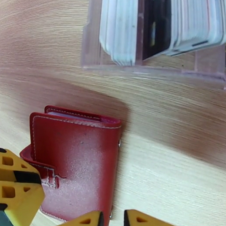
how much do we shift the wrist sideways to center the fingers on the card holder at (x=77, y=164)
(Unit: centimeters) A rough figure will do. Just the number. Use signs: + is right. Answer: -3
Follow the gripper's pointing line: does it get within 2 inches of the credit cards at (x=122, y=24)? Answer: No.
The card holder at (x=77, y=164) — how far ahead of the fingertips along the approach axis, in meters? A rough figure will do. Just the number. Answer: 0.05
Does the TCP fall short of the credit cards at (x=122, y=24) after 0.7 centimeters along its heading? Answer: Yes.
